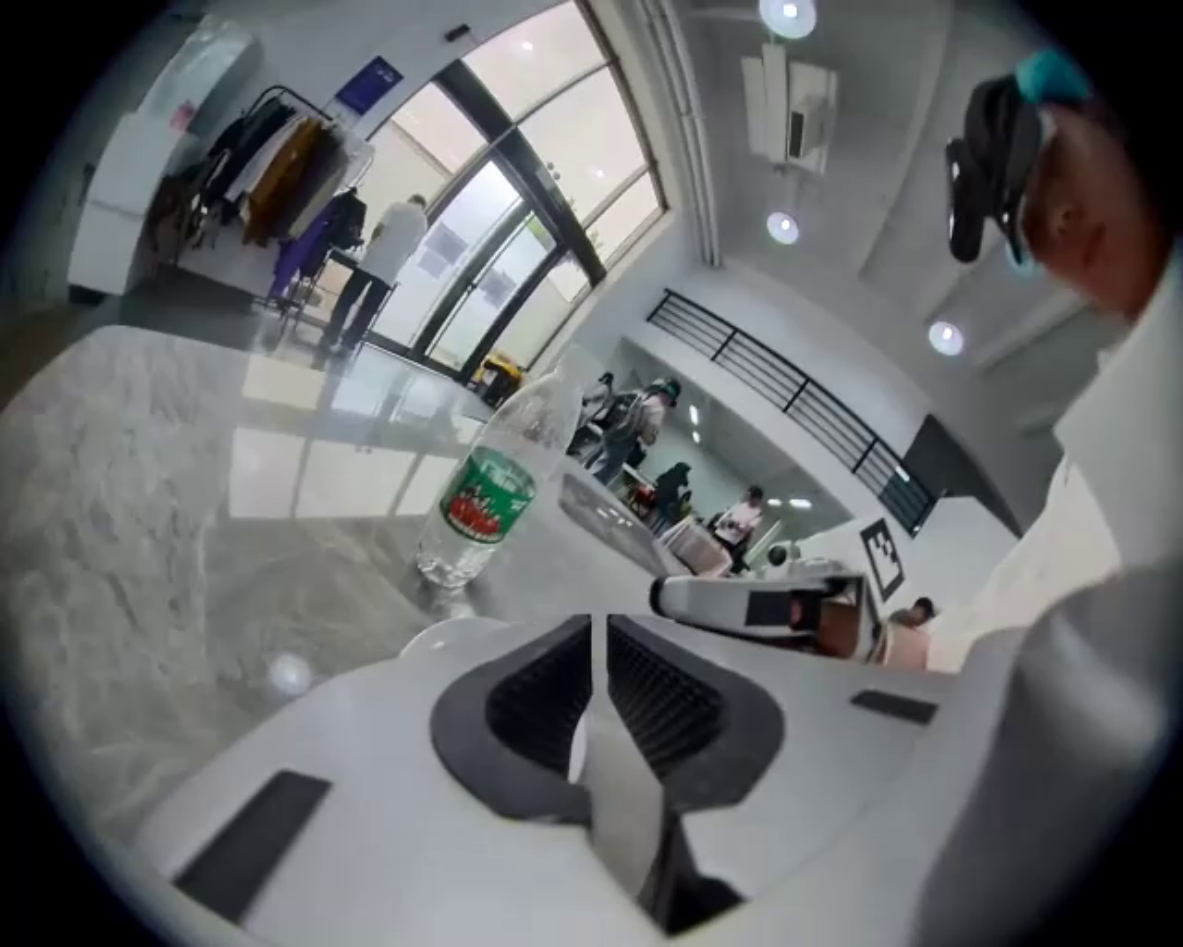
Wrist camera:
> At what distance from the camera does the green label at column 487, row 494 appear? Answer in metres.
0.197 metres from the camera.
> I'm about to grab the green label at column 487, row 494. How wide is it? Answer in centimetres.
5.9 centimetres wide.
